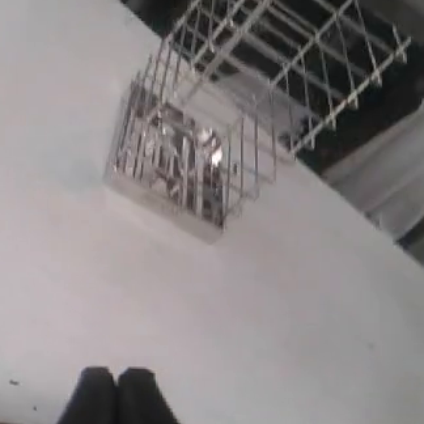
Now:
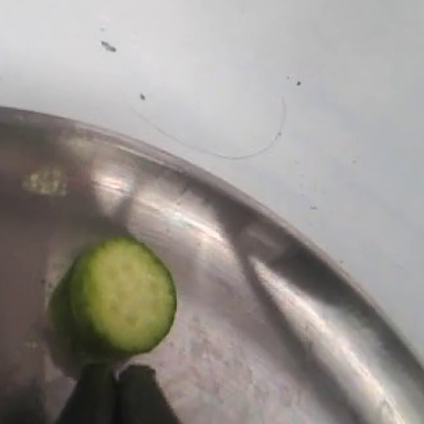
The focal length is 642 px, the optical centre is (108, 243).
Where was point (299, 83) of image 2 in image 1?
hidden
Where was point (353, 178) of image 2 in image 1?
out of view
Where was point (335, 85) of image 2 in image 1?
hidden
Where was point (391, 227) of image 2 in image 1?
out of view
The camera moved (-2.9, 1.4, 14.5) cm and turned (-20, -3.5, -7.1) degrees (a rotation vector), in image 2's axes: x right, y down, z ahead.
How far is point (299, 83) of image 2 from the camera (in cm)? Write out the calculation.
Match in image 1: hidden, so can't triangulate
Depth by eye ≈ 19.2 cm
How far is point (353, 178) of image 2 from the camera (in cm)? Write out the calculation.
Match in image 1: out of view, so can't triangulate
Depth by eye ≈ 18.9 cm
